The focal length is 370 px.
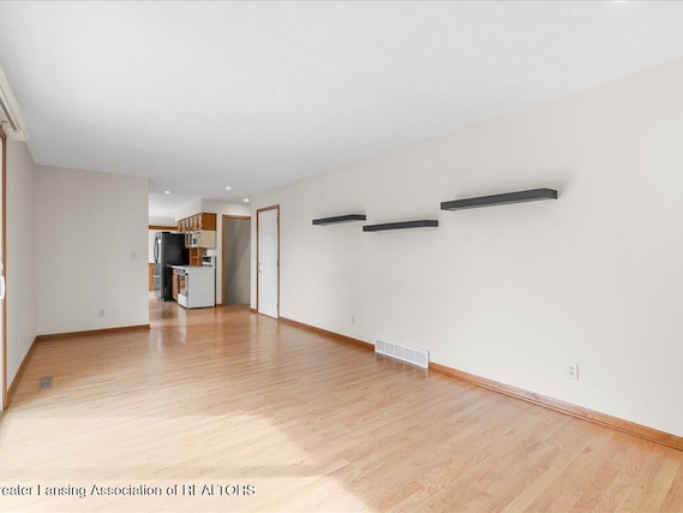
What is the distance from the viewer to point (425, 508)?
1841 mm

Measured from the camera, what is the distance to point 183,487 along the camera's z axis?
196 centimetres

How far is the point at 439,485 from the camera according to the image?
2020mm

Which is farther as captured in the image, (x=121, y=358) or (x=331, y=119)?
(x=121, y=358)

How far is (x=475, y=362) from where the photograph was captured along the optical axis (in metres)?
3.59

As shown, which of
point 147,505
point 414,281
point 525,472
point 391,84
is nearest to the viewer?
point 147,505

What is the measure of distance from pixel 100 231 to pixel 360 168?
400 centimetres

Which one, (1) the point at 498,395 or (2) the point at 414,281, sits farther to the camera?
(2) the point at 414,281

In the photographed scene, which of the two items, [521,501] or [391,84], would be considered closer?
[521,501]

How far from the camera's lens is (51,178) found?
5.11m

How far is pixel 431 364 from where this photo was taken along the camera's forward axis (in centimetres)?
400

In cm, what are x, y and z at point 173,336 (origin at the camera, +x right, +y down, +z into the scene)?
(-249, 119, 540)

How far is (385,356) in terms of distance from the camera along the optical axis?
4523 millimetres

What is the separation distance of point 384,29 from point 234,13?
0.82 metres

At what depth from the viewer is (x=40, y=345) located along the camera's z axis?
483 centimetres

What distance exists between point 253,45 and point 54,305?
4986 millimetres

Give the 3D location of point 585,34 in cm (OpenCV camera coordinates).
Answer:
(141, -129, 218)

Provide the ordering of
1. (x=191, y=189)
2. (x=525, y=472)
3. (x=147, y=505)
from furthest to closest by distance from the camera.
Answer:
1. (x=191, y=189)
2. (x=525, y=472)
3. (x=147, y=505)

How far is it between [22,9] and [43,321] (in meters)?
4.60

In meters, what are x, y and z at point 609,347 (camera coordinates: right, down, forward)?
(1.96, 0.67, 2.76)

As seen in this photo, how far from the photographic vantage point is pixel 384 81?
2.70 metres

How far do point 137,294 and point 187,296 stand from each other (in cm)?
226

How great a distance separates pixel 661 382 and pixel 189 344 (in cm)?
491
